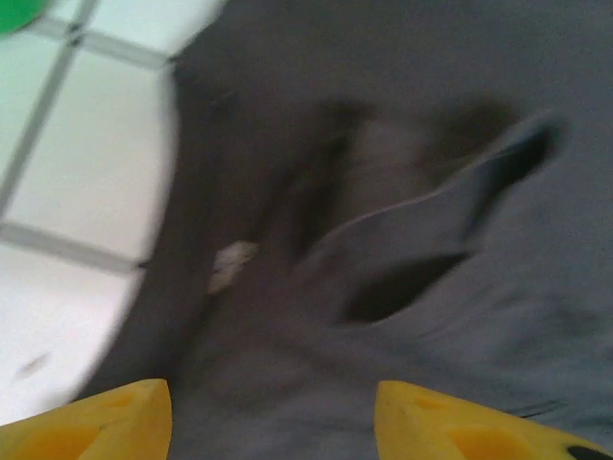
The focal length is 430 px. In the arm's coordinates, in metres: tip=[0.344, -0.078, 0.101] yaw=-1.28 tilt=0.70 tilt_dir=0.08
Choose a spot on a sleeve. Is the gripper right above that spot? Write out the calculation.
Sleeve: at (430, 222)
Going straight down, the gripper lands at: (235, 373)
Gap right in the picture ≈ 0.095 m
Gap up in the picture ≈ 0.070 m
Picture right, in the arm's axes = (cos(yaw), sin(yaw)) = (cos(-1.28), sin(-1.28)) = (0.287, -0.958)
Picture up, in the arm's axes = (-sin(yaw), cos(yaw)) = (0.958, 0.287)
Move = gap right × picture right + gap up × picture up = 0.095 × (0.287, -0.958) + 0.070 × (0.958, 0.287) = (0.094, -0.071) m
Goal = tip + move = (0.344, -0.078) + (0.094, -0.071) = (0.438, -0.149) m
Distance to move = √(0.094² + (-0.071)²) = 0.118 m
Lined up (within 0.02 m)? 0.118 ≥ 0.02, so no
